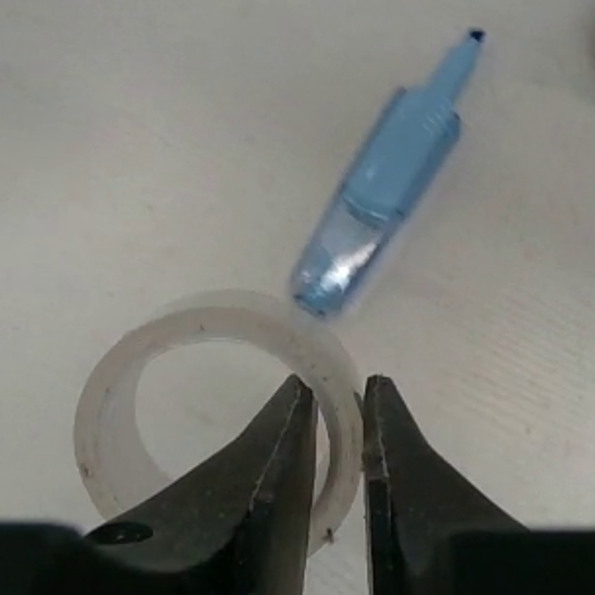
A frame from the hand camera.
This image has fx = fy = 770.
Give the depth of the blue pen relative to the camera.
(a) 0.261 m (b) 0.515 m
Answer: (a)
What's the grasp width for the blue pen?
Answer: 0.025 m
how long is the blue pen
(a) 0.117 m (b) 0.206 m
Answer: (a)
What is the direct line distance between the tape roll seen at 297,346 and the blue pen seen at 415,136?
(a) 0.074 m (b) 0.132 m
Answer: (b)
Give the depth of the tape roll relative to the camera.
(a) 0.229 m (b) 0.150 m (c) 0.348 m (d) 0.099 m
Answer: (b)
